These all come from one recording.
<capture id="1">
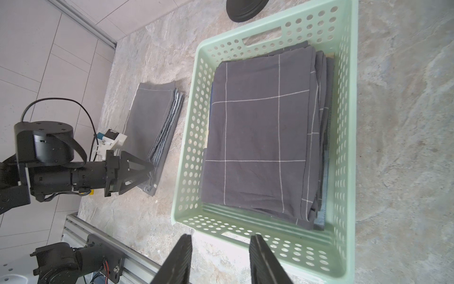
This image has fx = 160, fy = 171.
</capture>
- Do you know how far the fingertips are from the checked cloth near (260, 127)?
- The gap is 19.8 cm.
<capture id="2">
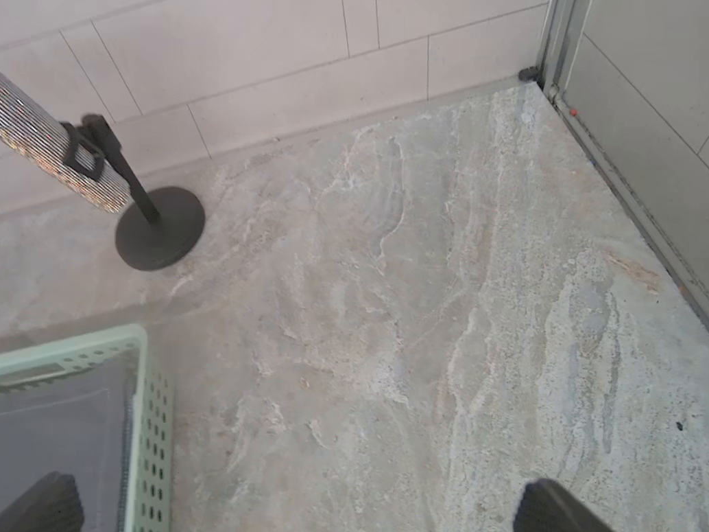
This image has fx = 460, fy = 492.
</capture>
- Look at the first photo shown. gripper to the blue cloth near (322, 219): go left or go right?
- From what I can see, right.
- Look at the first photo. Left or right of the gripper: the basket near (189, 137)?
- The basket near (189, 137)? left.
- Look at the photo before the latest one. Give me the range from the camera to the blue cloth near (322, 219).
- 23.9 cm.
